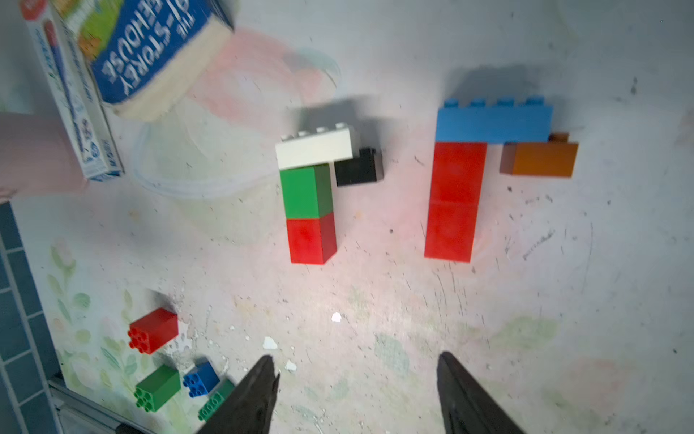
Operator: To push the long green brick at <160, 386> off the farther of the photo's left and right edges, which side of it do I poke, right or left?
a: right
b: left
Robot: b: left
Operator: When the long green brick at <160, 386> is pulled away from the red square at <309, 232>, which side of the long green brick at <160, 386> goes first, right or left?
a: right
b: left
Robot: b: left
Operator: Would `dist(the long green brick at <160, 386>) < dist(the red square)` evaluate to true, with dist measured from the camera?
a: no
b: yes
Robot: a: no
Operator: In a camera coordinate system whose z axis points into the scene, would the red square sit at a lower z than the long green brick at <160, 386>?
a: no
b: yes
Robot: b: yes
